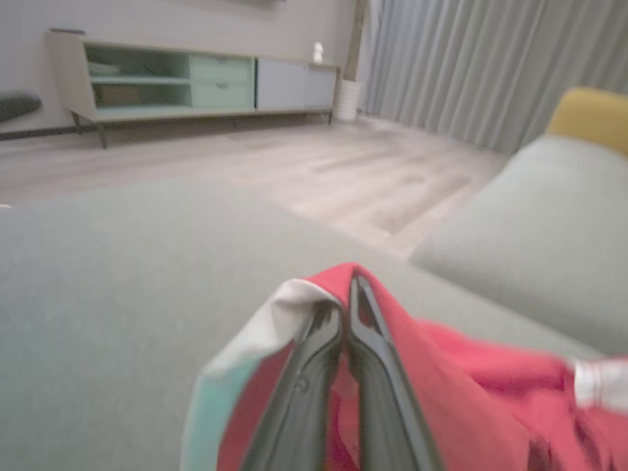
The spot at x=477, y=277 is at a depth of forty-eight centimetres.
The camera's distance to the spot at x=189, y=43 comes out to two hundred twenty-four centimetres.
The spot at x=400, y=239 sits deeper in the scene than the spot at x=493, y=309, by ninety-one centimetres.
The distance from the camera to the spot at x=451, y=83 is three hundred twenty-eight centimetres.
